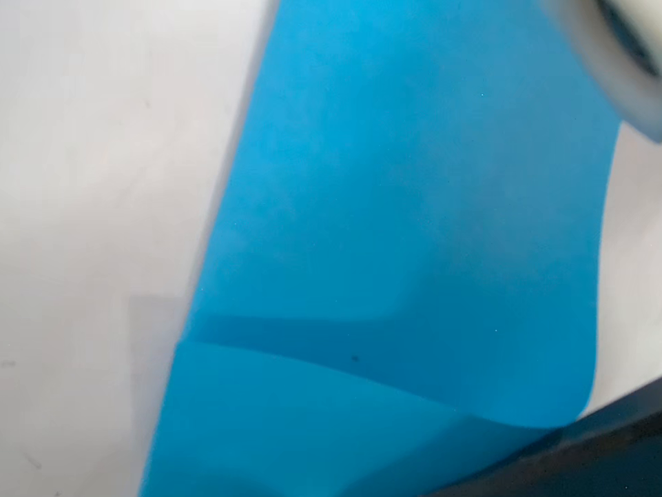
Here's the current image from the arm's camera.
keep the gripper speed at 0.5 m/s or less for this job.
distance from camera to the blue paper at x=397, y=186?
The estimated depth of the blue paper at x=397, y=186 from the camera is 10.1cm.
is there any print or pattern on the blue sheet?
no, it's plain blue apart from a tiny dark speck or two.
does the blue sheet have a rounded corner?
yes, one of its corners is rounded.
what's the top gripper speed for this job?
the top gripper speed is 0.5 m/s.
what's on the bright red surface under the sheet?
the surface is whitish, not red, and there's blue sheet material on it
